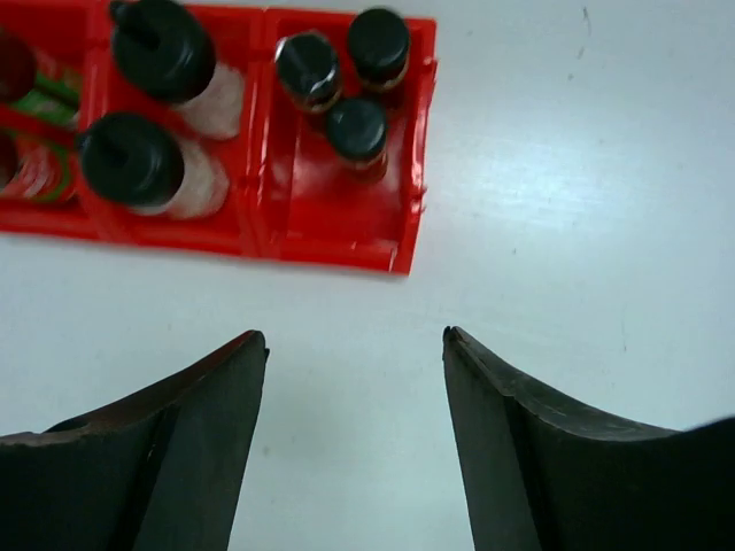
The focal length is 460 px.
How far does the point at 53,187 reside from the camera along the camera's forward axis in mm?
363

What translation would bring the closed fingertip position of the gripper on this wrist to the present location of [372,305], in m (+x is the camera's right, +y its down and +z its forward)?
(0.008, 0.004, 0.245)

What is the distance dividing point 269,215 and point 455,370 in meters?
0.246

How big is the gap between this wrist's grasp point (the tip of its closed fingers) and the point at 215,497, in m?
0.064

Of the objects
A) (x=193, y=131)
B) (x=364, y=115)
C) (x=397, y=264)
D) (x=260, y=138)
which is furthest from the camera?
(x=193, y=131)

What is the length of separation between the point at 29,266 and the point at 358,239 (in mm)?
307

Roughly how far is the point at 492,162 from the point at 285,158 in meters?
0.173

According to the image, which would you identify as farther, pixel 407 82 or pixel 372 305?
pixel 372 305

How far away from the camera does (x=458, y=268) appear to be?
38.9cm

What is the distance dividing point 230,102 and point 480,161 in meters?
0.208

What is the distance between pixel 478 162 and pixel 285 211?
0.554 feet

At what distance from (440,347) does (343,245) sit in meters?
0.123

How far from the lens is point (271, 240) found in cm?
35.0

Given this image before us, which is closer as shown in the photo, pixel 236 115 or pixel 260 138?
pixel 260 138

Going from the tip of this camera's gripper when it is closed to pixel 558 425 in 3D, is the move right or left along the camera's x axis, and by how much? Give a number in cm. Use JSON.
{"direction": "right", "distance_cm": 3.4}

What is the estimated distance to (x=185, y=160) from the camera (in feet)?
1.096

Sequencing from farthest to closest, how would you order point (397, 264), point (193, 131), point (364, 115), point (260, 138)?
1. point (193, 131)
2. point (397, 264)
3. point (260, 138)
4. point (364, 115)

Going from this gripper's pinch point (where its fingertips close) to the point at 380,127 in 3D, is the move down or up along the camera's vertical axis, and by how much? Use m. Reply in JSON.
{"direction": "up", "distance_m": 0.114}

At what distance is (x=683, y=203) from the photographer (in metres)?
0.376

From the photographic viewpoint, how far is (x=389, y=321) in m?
0.394

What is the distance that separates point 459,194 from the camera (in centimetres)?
38.8

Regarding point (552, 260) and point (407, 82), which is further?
point (552, 260)

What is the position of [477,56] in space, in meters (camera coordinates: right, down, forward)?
(0.092, -0.190, 0.385)

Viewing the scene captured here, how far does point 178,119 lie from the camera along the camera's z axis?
14.59 inches

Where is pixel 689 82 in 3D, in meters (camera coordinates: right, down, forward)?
(0.266, -0.164, 0.373)

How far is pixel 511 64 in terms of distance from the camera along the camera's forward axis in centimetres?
38.3

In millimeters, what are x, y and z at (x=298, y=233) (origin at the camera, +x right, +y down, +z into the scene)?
(-62, -39, 391)
